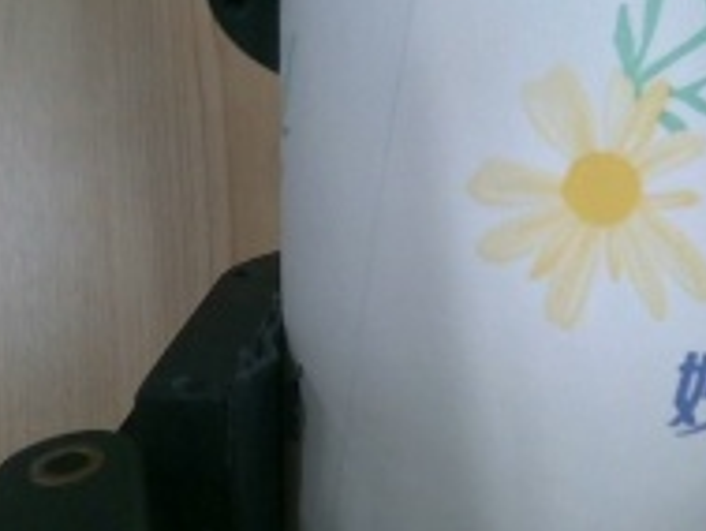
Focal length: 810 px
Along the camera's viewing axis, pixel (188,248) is 21 cm out.
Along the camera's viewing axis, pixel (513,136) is 7 cm out.
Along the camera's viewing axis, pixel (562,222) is 7 cm out.
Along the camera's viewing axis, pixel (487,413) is 7 cm out.
